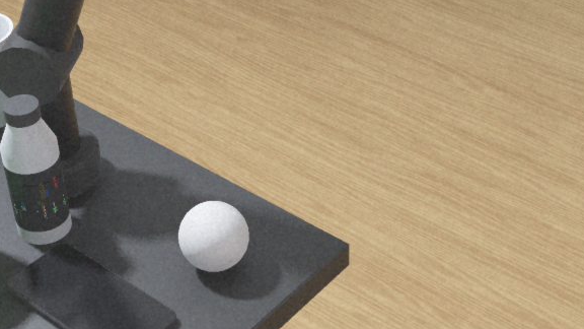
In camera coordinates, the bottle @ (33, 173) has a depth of 37.7 inches.
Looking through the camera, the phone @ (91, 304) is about 37.0 inches away.
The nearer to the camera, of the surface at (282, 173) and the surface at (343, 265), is the surface at (343, 265).
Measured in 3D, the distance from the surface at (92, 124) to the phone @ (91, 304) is 10.4 inches.
